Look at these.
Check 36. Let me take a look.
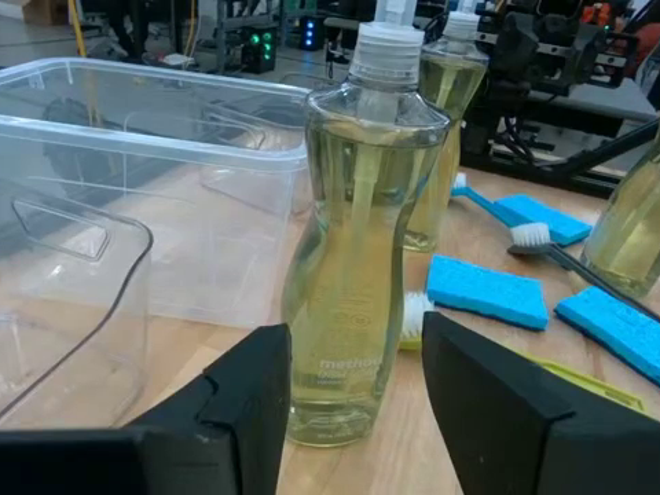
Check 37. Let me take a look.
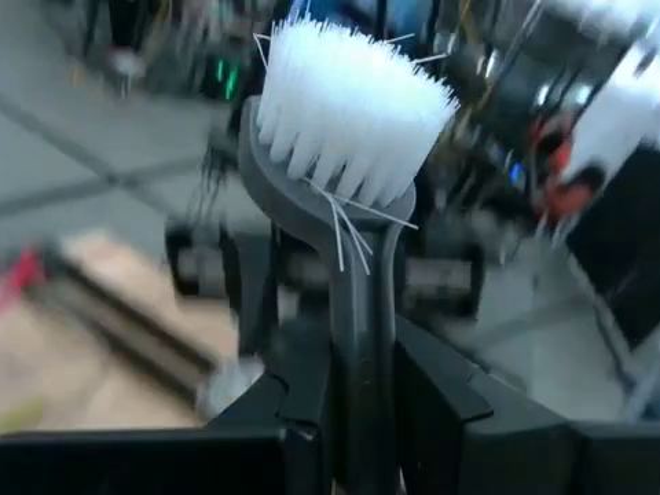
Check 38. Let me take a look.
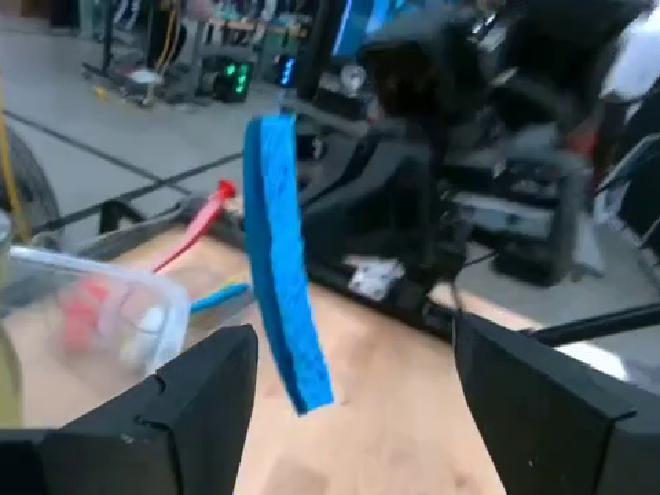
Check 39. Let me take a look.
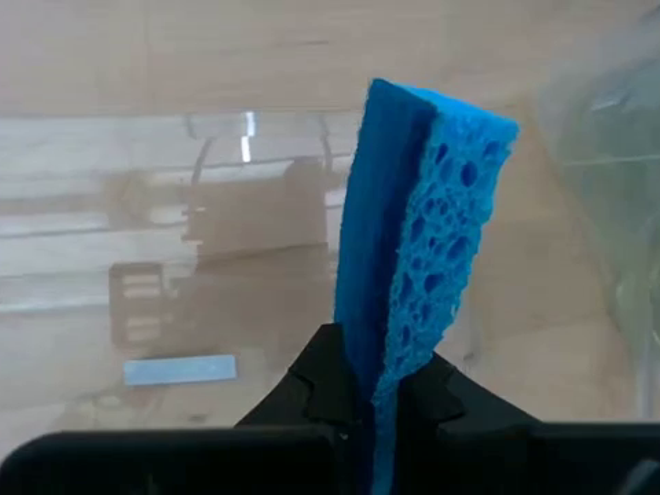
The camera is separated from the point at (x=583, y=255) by 19.2 cm.
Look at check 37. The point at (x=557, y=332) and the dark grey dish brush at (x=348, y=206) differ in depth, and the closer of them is the dark grey dish brush at (x=348, y=206).
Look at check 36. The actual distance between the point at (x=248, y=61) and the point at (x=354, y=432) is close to 534.8 cm.
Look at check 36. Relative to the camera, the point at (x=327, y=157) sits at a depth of 18.5 cm.
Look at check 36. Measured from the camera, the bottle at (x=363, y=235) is 20.2 cm away.
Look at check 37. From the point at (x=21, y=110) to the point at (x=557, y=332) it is 398.6 cm.
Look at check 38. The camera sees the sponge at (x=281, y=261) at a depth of 15.0 cm.
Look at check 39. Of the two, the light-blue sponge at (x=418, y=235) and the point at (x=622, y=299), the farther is the point at (x=622, y=299).
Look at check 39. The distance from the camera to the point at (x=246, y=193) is 15.8 cm.
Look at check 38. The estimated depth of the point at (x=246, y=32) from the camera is 485.5 cm.
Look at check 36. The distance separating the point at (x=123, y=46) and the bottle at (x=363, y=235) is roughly 522.3 cm.
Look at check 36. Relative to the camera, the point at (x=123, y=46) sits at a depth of 448.7 cm.
